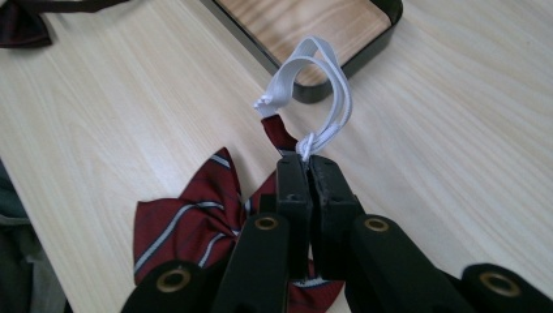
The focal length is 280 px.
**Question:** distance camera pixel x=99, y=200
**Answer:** 8.9 in.

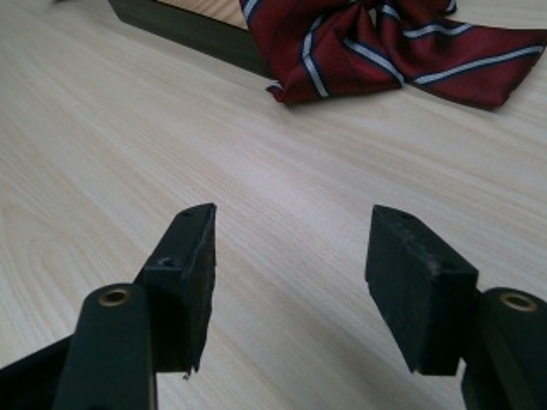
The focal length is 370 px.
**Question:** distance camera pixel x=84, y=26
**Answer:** 12.2 in.

